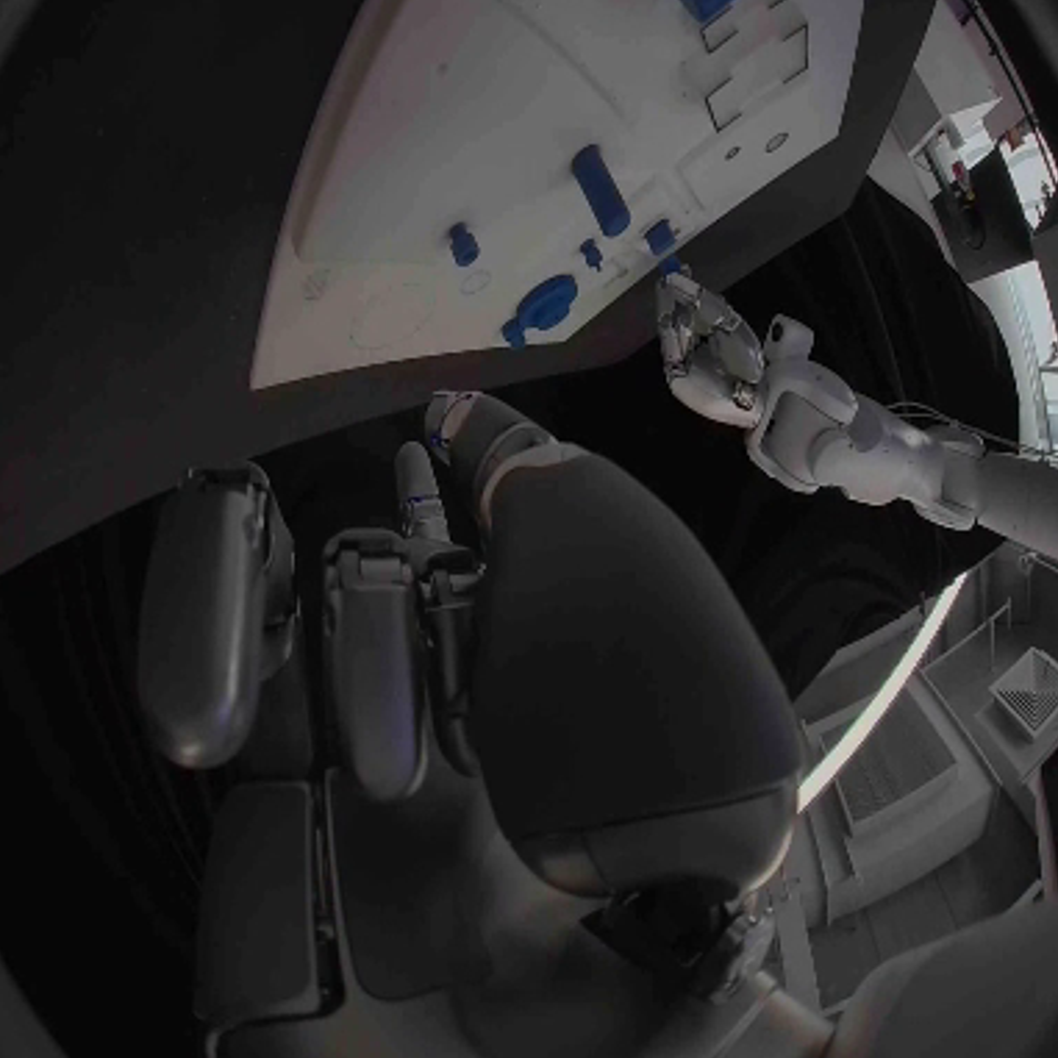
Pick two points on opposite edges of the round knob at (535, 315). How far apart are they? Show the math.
Physical size ≈ 7.7 cm
Opposite edges: (509, 342), (574, 278)
Size in the image = √((574 - 509)² + (342 - 278)²) = 91 px
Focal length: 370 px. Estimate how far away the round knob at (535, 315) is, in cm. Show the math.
Distance = focal length · physical size / size in the image = 370 · 7.7 / 91 = 31.3 cm
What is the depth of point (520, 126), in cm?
12.2
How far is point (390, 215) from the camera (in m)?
0.13
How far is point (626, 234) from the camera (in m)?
0.27
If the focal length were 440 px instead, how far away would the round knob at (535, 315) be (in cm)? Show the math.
Distance = focal length · physical size / size in the image = 440 · 7.7 / 91 = 37.2 cm
